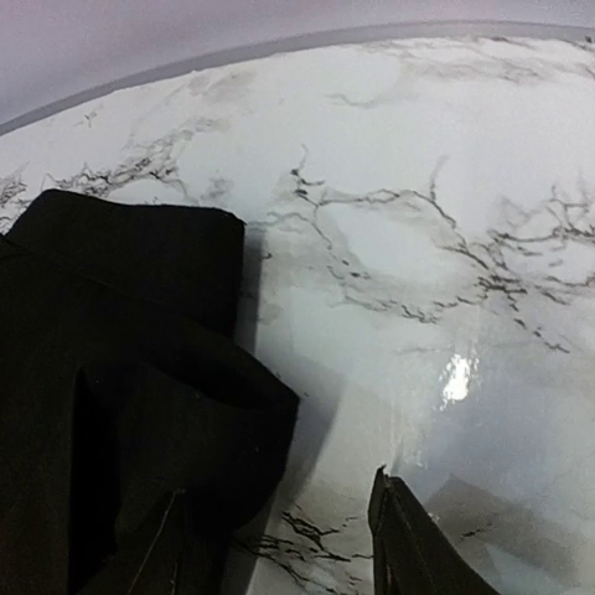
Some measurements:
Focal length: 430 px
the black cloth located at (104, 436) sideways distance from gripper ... left: 5.9 centimeters
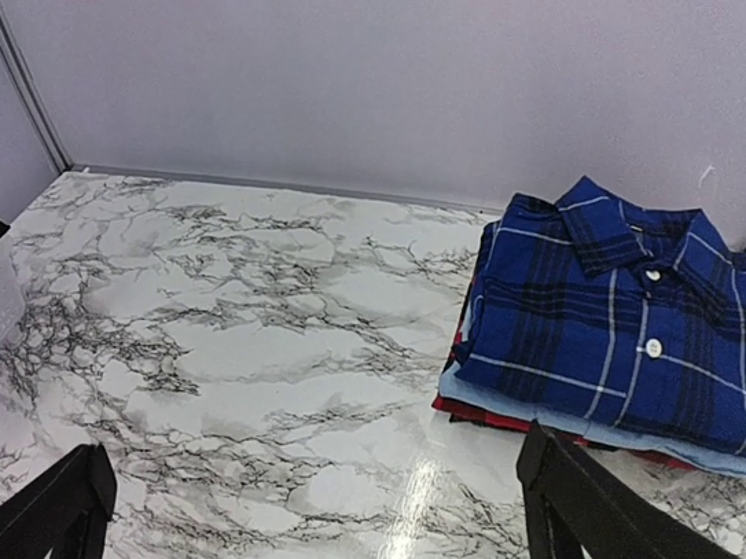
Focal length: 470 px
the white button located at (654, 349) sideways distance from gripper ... right: 23.3 centimeters
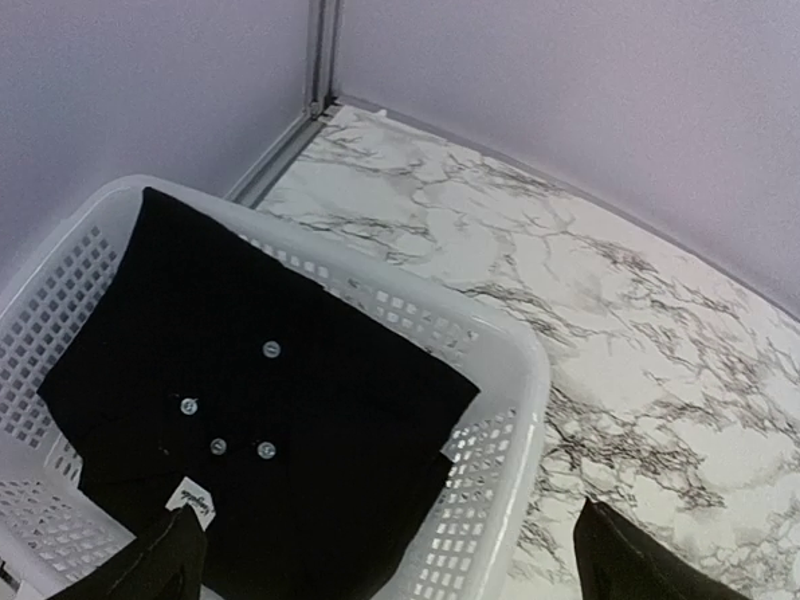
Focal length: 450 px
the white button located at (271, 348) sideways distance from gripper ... left: 8.0 centimeters
